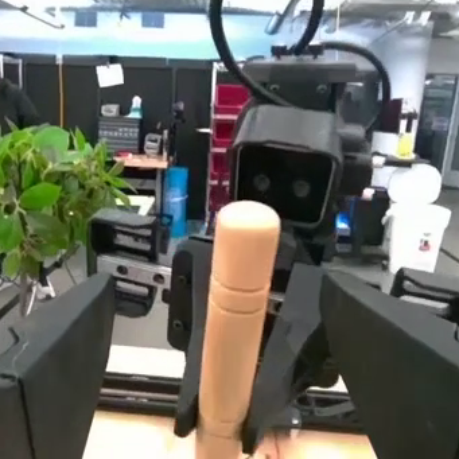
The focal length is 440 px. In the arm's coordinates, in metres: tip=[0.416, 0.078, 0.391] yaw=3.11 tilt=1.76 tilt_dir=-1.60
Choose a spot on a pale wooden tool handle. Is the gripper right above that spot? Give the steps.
Pale wooden tool handle: at (248, 218)
Spot straight below the gripper: (221, 296)
Error right in the image ~ 0.006 m
Error up in the image ~ 0.004 m
Image right, in the arm's axes = (cos(yaw), sin(yaw)) = (cos(3.11), sin(3.11)) = (-1.000, 0.032)
Image up, in the arm's axes = (-sin(yaw), cos(yaw)) = (-0.032, -1.000)
Move = error right * image right + error up * image up = 0.006 * (-1.000, 0.032) + 0.004 * (-0.032, -1.000) = (-0.006, -0.004) m
New position = tip + move = (0.416, 0.078) + (-0.006, -0.004) = (0.410, 0.074) m
Length of the move = sqrt((-0.006)**2 + (-0.004)**2) = 0.007 m
Lined up (within 0.02 m)? 0.007 < 0.02, so yes
